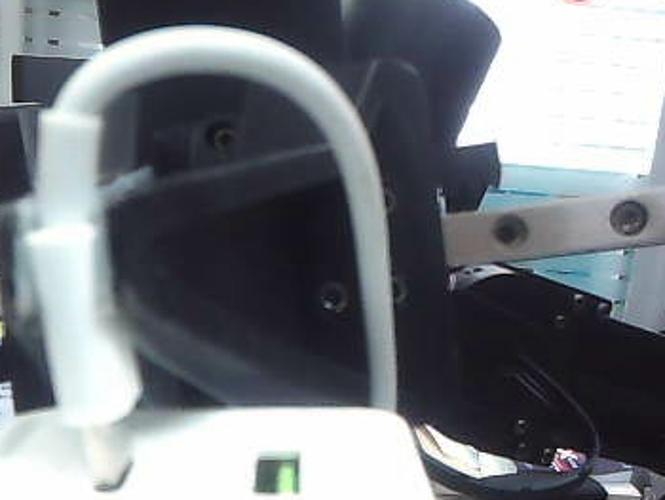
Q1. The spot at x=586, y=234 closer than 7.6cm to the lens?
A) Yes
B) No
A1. B

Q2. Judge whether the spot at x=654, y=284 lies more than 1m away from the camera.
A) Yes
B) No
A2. A

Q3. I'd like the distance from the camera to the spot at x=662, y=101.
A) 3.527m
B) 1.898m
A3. B

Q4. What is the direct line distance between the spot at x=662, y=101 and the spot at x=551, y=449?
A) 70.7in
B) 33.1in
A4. A

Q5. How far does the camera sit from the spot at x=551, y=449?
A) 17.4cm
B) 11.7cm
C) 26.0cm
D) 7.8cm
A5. C

